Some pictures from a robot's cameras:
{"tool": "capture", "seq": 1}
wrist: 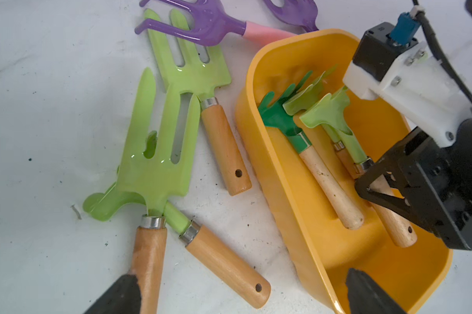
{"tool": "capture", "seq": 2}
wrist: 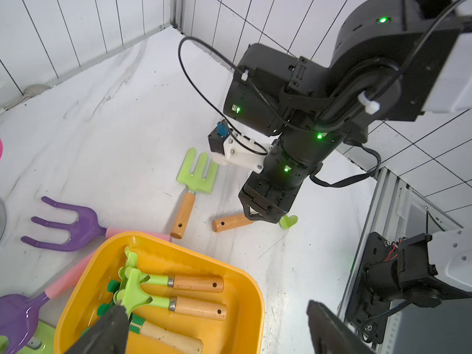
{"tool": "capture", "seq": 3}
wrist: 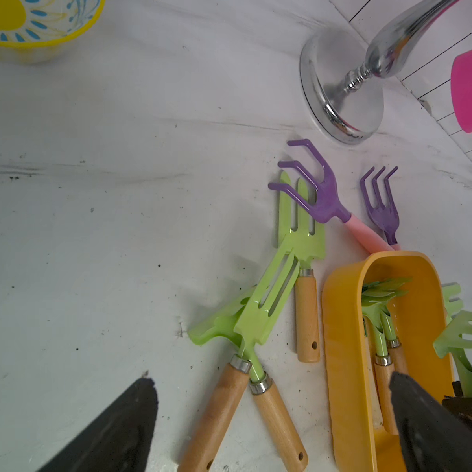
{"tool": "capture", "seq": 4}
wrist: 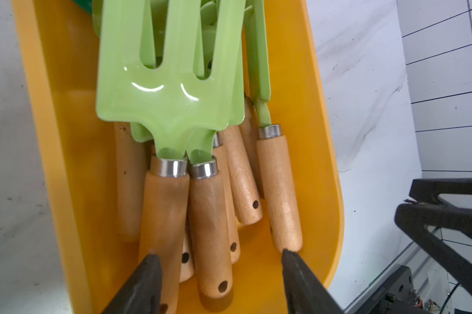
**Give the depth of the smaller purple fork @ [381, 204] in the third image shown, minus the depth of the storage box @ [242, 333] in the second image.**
71 millimetres.

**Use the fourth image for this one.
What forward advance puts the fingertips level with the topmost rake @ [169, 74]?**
Around 47 millimetres.

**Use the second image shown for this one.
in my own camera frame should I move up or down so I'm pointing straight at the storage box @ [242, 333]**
Down.

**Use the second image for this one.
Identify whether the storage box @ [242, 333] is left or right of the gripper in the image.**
Right.

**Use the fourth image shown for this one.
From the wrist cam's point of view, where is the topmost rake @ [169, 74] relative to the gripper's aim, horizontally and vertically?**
Left 22 millimetres; up 64 millimetres.

